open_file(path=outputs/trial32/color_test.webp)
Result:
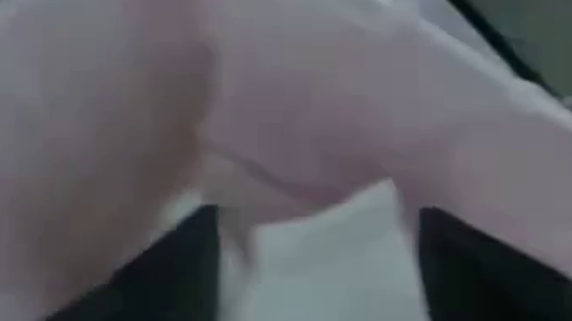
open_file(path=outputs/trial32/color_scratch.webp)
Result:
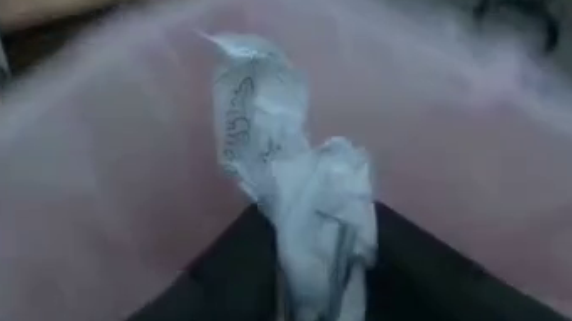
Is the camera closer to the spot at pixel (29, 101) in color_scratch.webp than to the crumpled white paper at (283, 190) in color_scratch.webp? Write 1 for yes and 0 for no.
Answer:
0
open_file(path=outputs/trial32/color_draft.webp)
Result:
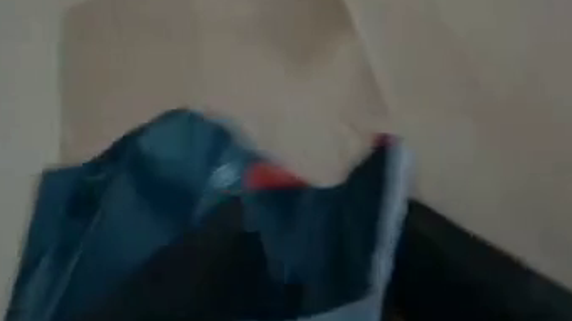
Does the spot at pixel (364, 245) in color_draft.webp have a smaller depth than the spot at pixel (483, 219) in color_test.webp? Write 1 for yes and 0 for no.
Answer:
1
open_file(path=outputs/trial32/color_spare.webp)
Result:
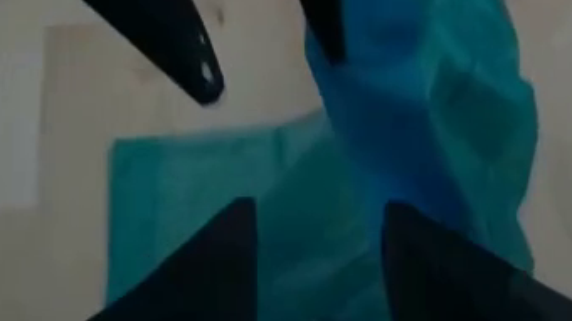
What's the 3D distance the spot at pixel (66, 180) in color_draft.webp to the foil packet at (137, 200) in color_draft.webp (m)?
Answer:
0.018 m
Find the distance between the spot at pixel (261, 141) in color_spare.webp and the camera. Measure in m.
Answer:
0.355 m
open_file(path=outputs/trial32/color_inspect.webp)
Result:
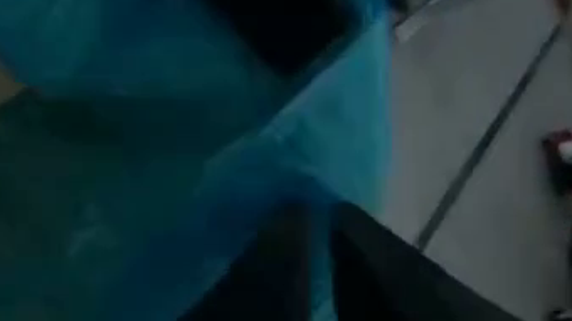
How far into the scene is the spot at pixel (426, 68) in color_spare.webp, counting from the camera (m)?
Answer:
0.127 m
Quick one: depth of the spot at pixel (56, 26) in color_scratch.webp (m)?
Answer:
0.596 m
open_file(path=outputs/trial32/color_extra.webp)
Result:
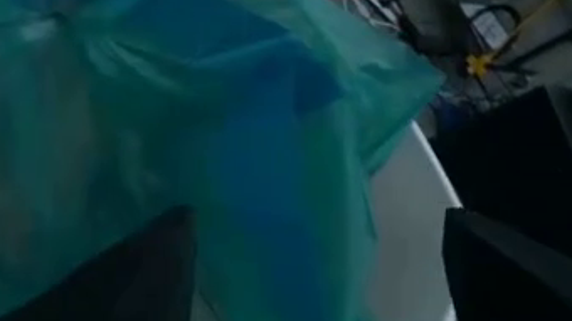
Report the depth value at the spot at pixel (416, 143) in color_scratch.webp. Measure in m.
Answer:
0.195 m
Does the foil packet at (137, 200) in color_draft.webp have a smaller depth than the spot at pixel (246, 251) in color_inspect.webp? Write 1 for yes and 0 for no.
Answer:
0
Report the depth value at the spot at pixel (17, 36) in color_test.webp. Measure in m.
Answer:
0.195 m
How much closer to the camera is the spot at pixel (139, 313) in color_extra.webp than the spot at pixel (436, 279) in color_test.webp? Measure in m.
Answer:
0.023 m
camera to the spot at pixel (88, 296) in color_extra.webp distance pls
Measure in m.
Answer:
0.066 m
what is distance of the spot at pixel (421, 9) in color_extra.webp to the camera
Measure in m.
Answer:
2.888 m
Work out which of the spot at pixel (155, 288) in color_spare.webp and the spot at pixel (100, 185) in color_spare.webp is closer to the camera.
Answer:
the spot at pixel (155, 288) in color_spare.webp
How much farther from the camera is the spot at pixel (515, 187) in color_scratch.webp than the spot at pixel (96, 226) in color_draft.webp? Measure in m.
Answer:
0.073 m
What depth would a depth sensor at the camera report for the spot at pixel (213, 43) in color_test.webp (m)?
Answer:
0.248 m
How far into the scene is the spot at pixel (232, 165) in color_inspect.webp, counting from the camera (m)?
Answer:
0.109 m
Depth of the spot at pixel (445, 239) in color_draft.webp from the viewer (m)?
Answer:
0.085 m
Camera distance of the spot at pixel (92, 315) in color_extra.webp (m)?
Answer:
0.062 m
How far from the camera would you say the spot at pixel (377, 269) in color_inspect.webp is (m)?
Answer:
0.078 m
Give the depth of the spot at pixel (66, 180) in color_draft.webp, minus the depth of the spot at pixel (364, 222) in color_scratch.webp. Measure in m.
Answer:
0.025 m
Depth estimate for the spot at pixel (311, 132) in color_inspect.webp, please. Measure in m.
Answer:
0.106 m
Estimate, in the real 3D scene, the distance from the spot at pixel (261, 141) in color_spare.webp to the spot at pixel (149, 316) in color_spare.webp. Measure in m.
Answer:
0.294 m
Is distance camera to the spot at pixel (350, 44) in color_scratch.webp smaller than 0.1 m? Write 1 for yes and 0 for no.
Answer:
0
